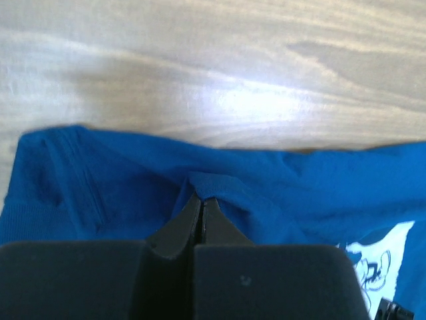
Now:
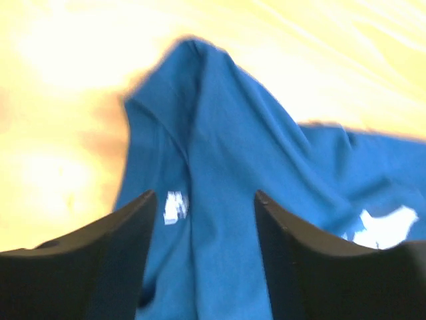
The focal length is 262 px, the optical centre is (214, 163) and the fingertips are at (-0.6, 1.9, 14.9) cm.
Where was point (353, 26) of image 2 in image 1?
[289, 50]
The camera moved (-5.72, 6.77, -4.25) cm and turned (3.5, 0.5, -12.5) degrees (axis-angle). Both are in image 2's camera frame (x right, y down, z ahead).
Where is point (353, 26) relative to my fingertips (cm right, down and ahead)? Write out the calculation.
Same point in image 1: (289, 50)
Lens distortion: small
Without the rotation = (289, 50) rotated by (-3.5, -0.5, 12.5) degrees = (305, 87)
Disparity in y = 87 - 26 = 61 px
Pixels from centre = 87 - 163 = -76 px
Depth = (focal length * move down - pixels from centre * move ahead) / disparity = (262 * 6.77 - (-76) * (-4.25)) / 61 = (1773.74 - 323) / 61 = 1450.74 / 61 = 23.8 cm
Right of the camera ~ 12.8 cm
Down from the camera ~ -12.6 cm
From the fingertips = (right, down, depth) - fingertips = (12.8, -12.6, 23.8) - (-0.6, 1.9, 14.9) = (13.4, -14.5, 8.9) cm
Between the fingers? no
